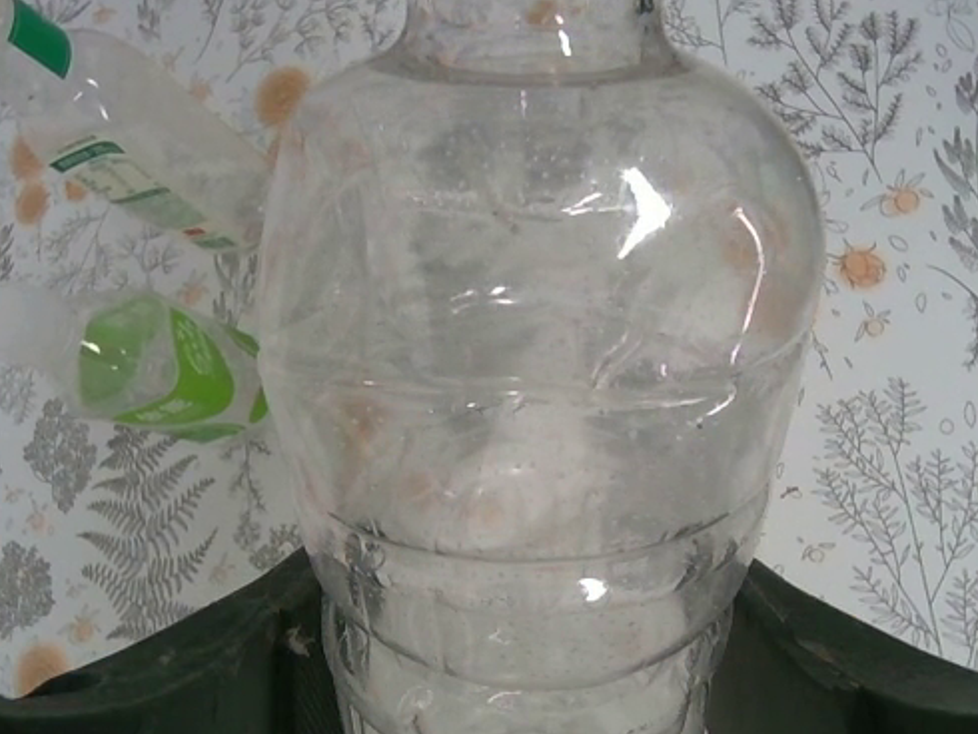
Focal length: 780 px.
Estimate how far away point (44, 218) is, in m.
0.53
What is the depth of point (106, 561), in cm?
47.0
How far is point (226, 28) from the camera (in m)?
0.51
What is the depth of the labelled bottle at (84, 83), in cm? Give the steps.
Real size ~ 6.7 cm
Endpoints: (42, 158), (111, 37)
Apparent size = sqrt((111 - 42)**2 + (158 - 37)**2) = 139 px
Distance = focal length * real size / apparent size = 780 * 6.7 / 139 = 37.6 cm
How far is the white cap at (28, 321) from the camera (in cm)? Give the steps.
Real size ~ 3.2 cm
Endpoints: (19, 364), (37, 288)
Apparent size = sqrt((37 - 19)**2 + (364 - 288)**2) = 78 px
Distance = focal length * real size / apparent size = 780 * 3.2 / 78 = 32.0 cm
